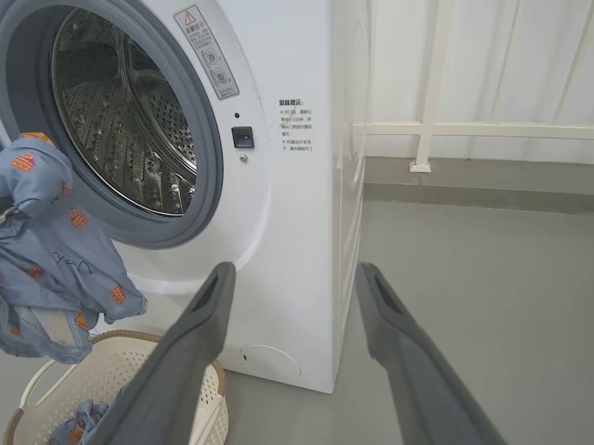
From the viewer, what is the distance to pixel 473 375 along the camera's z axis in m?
0.544

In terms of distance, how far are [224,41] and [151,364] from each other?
0.902 feet

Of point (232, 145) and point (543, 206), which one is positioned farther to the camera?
point (543, 206)

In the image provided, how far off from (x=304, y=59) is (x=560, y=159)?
127.4 centimetres

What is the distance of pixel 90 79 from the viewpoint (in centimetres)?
53.7

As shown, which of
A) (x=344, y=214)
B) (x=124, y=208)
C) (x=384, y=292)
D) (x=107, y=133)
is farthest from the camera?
(x=107, y=133)

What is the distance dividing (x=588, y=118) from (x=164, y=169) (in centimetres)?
123.1

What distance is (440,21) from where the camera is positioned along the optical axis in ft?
2.802

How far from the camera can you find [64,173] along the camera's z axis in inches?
10.77

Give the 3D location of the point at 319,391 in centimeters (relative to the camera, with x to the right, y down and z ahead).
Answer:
(3.9, 29.4, 53.5)

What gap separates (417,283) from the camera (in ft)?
2.468

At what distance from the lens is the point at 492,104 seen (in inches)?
39.17

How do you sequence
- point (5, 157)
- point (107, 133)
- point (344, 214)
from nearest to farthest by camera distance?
point (5, 157)
point (344, 214)
point (107, 133)

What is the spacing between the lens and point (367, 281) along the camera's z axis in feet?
0.315

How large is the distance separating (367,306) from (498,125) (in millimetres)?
1121

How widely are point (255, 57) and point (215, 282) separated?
0.736 feet

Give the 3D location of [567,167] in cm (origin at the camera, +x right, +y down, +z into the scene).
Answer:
(93.8, -19.0, 106.8)

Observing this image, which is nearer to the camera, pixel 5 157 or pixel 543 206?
pixel 5 157

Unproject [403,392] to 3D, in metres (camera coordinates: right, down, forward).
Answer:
(0.025, 0.039, 0.071)

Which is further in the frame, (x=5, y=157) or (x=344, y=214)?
(x=344, y=214)

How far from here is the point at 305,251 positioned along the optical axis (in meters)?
0.349

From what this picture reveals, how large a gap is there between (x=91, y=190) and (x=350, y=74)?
16.89 inches

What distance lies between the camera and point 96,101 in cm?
58.5
